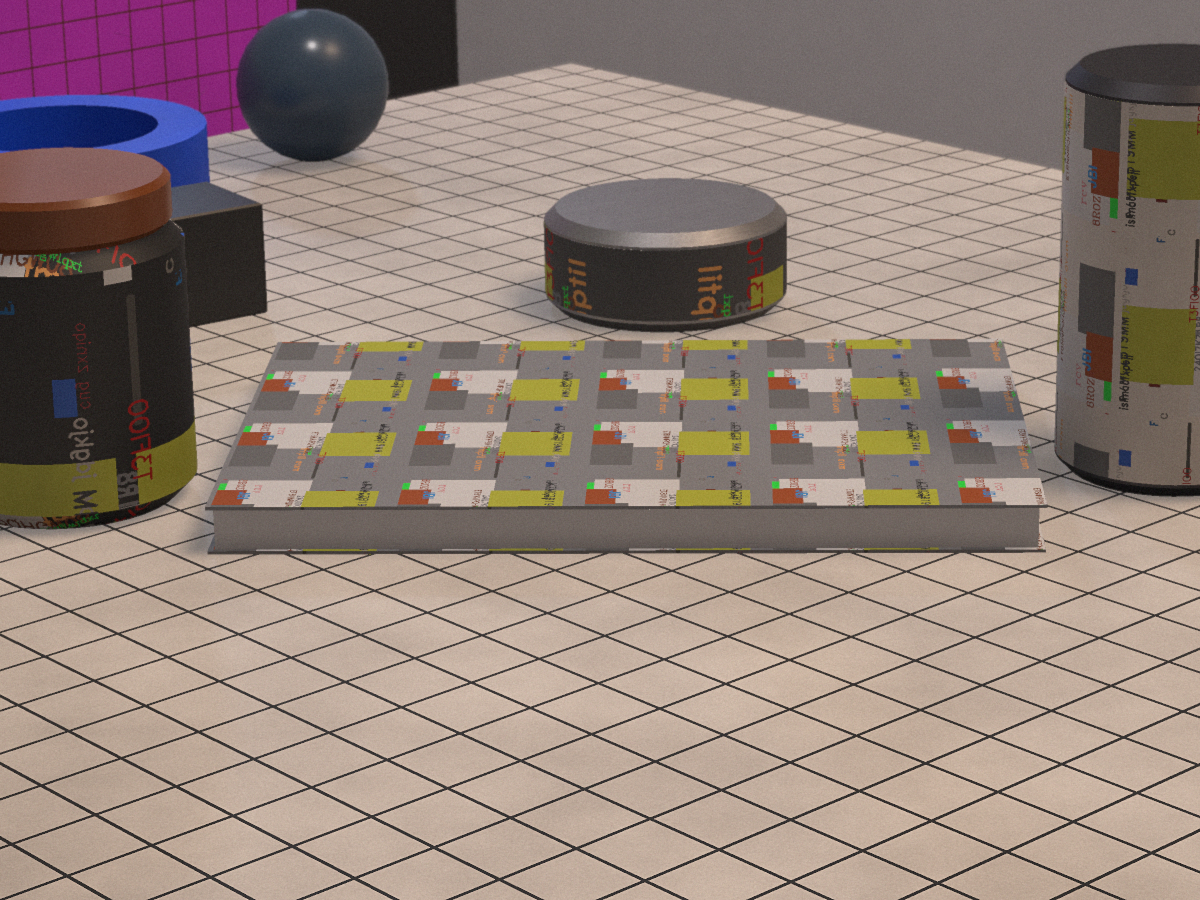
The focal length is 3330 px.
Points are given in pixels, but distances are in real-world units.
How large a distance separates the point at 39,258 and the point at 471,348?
0.184 metres

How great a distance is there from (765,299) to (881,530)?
231mm

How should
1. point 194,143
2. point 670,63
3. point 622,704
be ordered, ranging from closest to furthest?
point 622,704 < point 194,143 < point 670,63

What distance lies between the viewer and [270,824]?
0.769 m

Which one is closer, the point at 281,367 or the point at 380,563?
the point at 380,563

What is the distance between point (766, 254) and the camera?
114.4cm

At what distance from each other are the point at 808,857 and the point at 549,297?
0.445 m

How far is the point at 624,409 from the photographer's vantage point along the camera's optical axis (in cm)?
101.3

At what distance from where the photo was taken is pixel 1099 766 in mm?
792

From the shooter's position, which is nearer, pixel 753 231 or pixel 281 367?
pixel 281 367

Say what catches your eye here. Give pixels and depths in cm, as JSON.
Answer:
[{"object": "book", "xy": [632, 449], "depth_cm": 97.7}]

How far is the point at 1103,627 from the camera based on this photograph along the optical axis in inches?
34.50

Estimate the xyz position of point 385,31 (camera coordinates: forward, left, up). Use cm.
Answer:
(255.0, 16.4, 32.0)

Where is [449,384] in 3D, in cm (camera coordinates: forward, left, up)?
(104.0, 4.7, 2.0)

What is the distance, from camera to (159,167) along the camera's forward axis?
3.170ft

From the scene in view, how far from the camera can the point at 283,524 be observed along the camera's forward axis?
937 mm

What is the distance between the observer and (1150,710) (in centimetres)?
82.4

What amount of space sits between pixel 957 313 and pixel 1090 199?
20.3 cm
